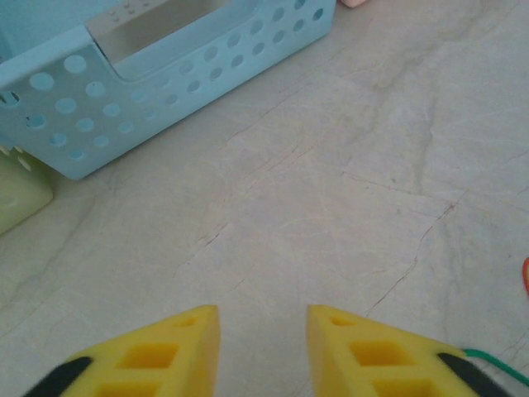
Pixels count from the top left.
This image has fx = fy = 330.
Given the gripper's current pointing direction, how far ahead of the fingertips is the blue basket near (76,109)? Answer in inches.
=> The blue basket near (76,109): 3 inches.
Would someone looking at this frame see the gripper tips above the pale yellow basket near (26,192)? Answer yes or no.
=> No.
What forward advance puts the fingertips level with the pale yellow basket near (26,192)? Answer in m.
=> Approximately 0.09 metres.
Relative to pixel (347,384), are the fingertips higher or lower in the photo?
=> The fingertips are higher in the photo.
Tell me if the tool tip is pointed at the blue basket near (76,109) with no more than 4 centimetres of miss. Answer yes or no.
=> no
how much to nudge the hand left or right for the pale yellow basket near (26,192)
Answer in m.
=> About 0.12 metres left, I think.
